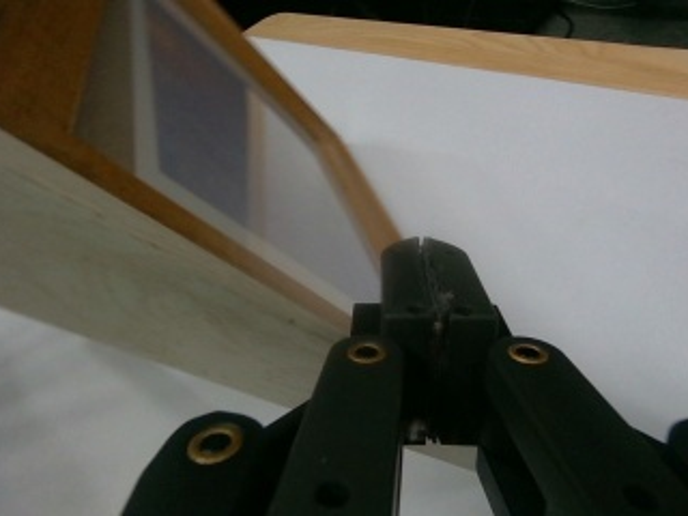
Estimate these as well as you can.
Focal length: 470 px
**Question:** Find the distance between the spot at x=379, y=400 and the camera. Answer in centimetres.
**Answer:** 6.1

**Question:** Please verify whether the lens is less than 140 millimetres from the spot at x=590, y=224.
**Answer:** No.

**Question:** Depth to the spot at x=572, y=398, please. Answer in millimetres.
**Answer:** 59

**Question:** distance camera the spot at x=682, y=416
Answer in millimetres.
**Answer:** 168

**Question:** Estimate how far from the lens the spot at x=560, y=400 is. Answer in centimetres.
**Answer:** 5.9

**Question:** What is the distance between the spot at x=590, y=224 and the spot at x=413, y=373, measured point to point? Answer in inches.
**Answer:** 8.0

